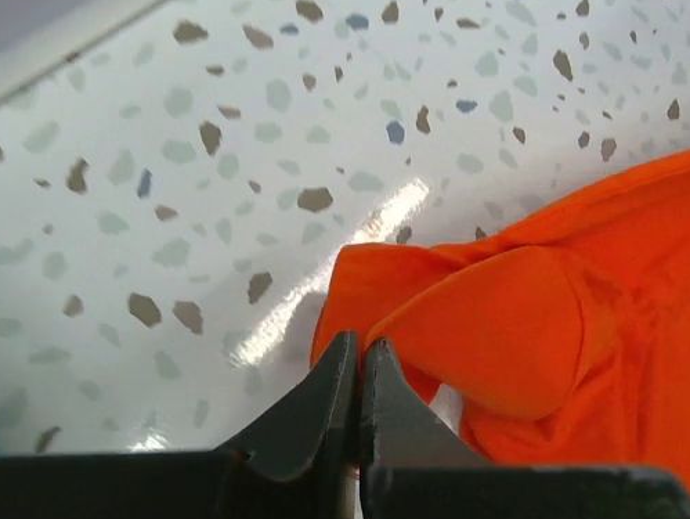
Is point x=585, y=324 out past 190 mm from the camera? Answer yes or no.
yes

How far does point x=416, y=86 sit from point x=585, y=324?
189 mm

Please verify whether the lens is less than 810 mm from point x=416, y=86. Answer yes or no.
yes

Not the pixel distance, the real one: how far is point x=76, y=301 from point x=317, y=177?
146 mm

